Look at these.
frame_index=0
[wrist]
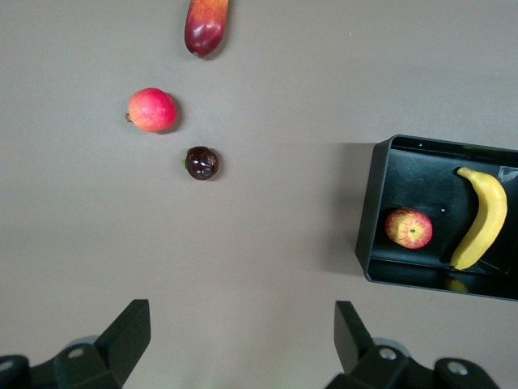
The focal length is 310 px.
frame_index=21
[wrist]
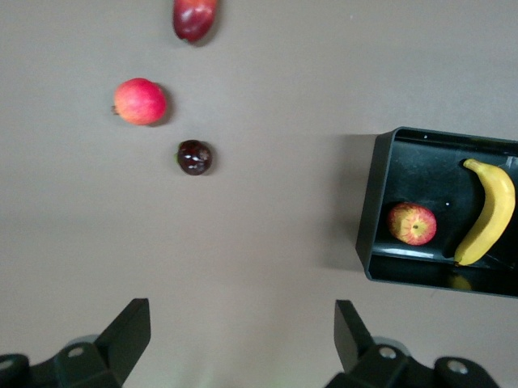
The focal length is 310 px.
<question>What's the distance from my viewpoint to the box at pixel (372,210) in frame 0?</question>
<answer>roughly 529 millimetres</answer>
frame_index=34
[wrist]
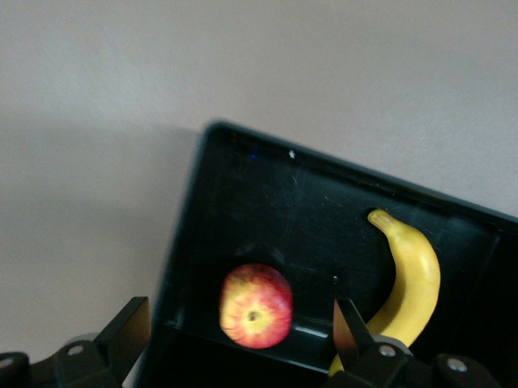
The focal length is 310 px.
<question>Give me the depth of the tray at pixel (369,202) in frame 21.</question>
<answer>roughly 539 millimetres</answer>
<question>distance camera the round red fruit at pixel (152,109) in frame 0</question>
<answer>roughly 526 millimetres</answer>
